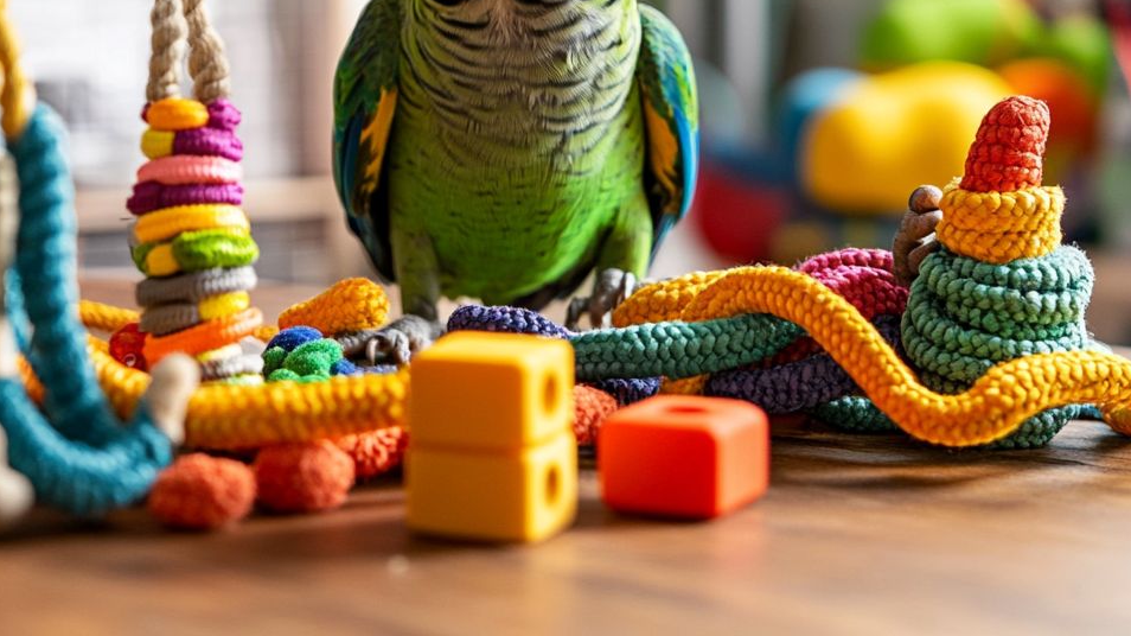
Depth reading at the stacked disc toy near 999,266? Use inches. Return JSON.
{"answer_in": 32.8}
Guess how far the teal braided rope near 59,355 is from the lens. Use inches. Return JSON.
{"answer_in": 29.4}
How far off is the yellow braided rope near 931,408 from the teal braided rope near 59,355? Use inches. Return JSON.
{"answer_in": 11.2}
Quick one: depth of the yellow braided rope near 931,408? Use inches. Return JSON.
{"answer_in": 31.8}
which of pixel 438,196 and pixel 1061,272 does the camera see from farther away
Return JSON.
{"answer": "pixel 438,196"}
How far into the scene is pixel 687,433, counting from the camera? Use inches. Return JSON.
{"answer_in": 29.8}
